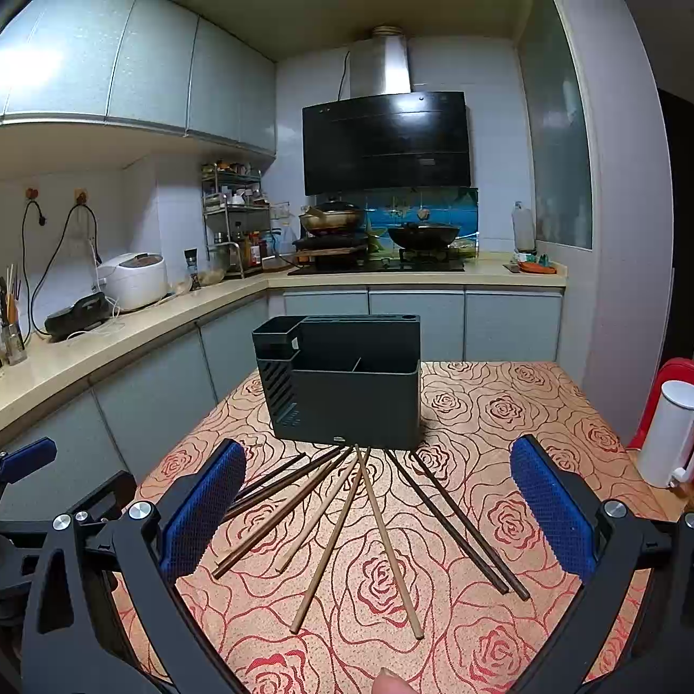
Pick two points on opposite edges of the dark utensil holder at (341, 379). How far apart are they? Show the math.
True size ≈ 17.1 cm
Opposite edges: (336, 316), (337, 443)
Size in the image = √((337 - 336)² + (443 - 316)²) = 127 px
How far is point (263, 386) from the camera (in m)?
0.425
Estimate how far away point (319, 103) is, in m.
1.445
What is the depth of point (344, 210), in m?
1.379
